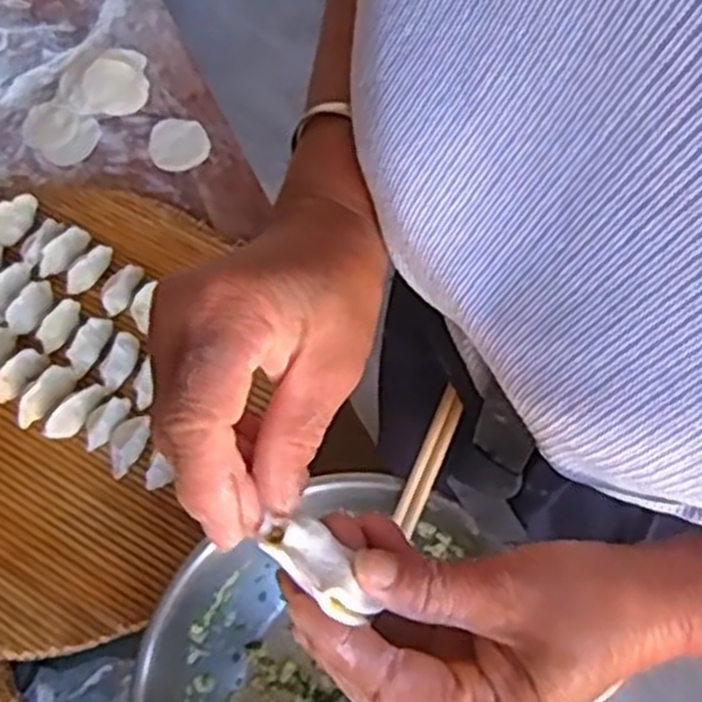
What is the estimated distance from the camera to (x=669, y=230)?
0.716ft

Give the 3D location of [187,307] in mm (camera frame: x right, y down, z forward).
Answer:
(-52, -14, 275)

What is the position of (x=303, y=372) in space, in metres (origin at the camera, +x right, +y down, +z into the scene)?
(-0.016, 0.007, 0.294)

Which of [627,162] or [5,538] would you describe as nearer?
[627,162]

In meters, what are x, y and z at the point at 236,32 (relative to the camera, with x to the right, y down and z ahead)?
(-0.235, -0.658, 1.757)

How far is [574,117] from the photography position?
228mm

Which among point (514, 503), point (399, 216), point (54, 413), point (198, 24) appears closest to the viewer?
point (399, 216)

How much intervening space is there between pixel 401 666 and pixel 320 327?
0.114 metres

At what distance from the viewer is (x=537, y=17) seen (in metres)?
0.225

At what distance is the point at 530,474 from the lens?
439mm

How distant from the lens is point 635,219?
0.737ft

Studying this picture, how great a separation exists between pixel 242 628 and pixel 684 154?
1.764 feet

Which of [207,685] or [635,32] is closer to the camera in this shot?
[635,32]

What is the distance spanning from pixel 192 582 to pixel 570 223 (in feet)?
1.410

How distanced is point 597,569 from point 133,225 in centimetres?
59.3

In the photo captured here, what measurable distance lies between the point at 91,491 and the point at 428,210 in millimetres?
492

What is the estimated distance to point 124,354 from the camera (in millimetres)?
717

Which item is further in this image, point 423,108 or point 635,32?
point 423,108

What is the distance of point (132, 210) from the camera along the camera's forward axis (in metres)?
0.792

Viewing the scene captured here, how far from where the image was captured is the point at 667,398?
0.233m

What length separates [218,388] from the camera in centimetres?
26.5

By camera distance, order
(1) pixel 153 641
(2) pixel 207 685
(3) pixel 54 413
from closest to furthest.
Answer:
(1) pixel 153 641, (2) pixel 207 685, (3) pixel 54 413

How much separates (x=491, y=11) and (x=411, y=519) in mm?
405
